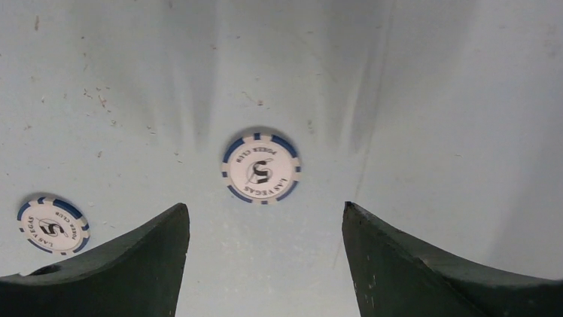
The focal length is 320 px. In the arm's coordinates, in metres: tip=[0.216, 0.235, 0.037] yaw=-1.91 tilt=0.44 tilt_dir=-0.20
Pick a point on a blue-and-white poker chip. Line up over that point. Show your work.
Blue-and-white poker chip: pixel (260, 162)
Going straight down, the gripper lands at: (268, 184)
Error right in the picture ≈ -0.004 m
Error up in the picture ≈ 0.014 m
Picture right, in the arm's axes = (cos(yaw), sin(yaw)) = (cos(-1.91), sin(-1.91)) = (-0.333, -0.943)
Picture up, in the arm's axes = (-sin(yaw), cos(yaw)) = (0.943, -0.333)
Move = error right · picture right + error up · picture up = -0.004 · (-0.333, -0.943) + 0.014 · (0.943, -0.333) = (0.015, -0.001) m
Goal = tip + move = (0.216, 0.235) + (0.015, -0.001) = (0.231, 0.234) m
Length of the move = √(0.015² + (-0.001)²) = 0.015 m
Lined up already (within 0.02 m)? 0.015 < 0.02, so yes
